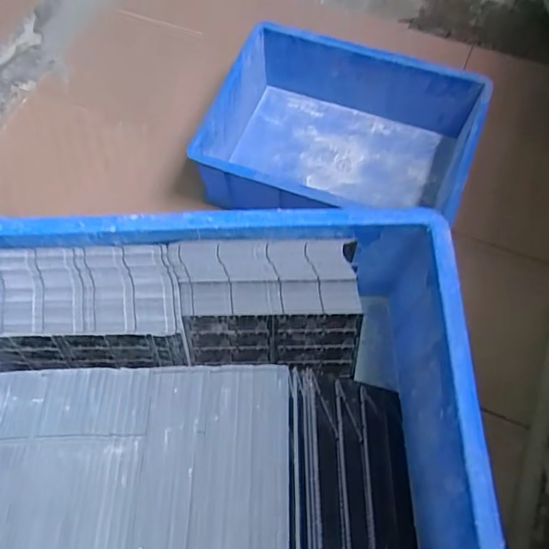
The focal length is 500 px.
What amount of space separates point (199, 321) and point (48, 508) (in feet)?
0.616

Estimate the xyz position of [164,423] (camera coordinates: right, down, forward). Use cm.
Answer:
(-9.1, 12.2, 41.7)

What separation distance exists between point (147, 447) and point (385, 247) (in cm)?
29.2

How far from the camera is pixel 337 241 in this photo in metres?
0.477

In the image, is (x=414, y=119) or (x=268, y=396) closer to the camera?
(x=268, y=396)

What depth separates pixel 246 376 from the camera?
1.428ft

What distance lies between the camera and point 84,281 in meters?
0.467

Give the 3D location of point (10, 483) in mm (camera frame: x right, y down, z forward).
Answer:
(-209, 165, 401)

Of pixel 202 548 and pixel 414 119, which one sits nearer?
pixel 202 548

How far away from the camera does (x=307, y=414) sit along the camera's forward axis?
0.449 m

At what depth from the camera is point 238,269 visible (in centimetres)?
46.8

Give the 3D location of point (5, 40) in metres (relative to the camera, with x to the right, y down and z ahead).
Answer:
(-0.685, -0.597, 1.239)

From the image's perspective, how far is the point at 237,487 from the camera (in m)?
0.399

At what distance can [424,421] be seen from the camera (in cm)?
45.1

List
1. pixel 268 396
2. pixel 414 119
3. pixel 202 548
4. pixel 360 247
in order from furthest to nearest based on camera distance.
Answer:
1. pixel 414 119
2. pixel 360 247
3. pixel 268 396
4. pixel 202 548

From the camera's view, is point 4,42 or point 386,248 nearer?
point 386,248

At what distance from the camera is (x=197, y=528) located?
388 millimetres

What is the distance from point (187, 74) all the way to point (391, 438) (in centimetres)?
103.7

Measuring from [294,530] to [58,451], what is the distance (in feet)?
0.647

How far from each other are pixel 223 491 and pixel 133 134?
40.12 inches

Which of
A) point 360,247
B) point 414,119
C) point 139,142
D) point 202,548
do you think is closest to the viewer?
point 202,548

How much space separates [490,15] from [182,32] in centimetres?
72.5

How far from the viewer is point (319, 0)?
116.4 centimetres
